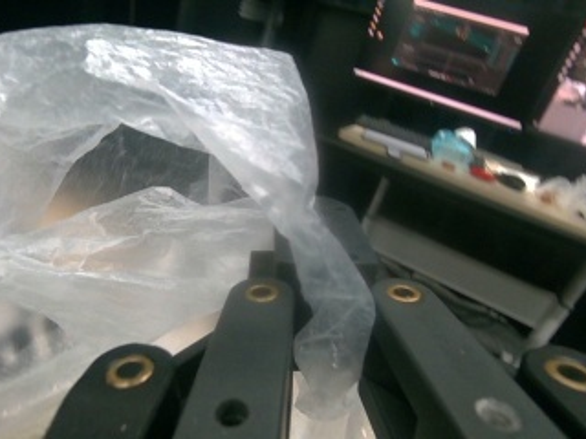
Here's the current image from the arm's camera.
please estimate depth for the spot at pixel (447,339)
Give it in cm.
It's 6.2 centimeters away.
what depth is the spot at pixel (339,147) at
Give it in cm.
About 104.4 centimeters.
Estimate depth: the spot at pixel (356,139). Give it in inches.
Depth: 45.1 inches.
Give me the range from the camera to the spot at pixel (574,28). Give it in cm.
I'd estimate 122.1 centimeters.
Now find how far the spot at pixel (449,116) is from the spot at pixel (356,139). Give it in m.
Roughly 0.530 meters in a straight line.
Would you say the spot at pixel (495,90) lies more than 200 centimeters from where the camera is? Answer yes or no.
no
